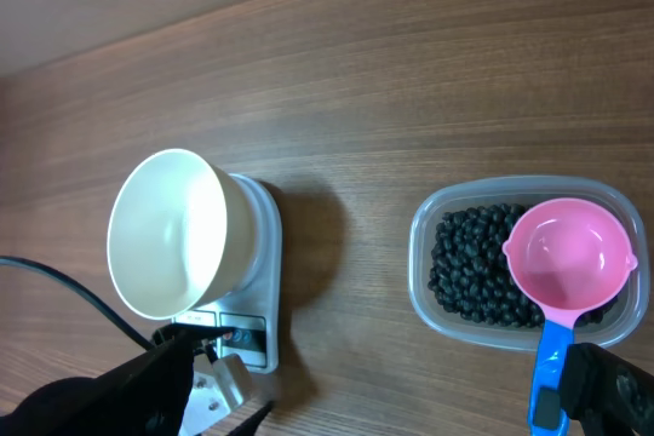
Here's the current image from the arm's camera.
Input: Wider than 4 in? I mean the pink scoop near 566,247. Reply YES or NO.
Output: NO
